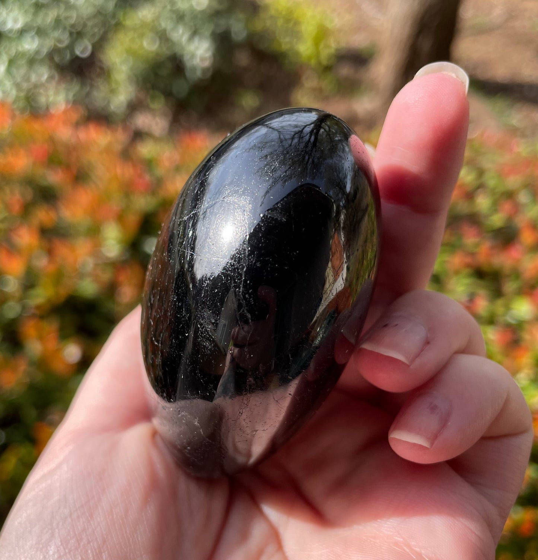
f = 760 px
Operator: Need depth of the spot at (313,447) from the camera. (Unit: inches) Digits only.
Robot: 6.5
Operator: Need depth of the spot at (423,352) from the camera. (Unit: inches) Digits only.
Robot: 5.9
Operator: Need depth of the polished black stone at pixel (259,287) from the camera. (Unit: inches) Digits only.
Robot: 5.2
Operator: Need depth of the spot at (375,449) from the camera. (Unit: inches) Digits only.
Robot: 6.3
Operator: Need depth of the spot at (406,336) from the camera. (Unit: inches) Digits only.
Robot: 5.8
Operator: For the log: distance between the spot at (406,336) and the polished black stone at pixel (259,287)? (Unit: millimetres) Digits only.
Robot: 35
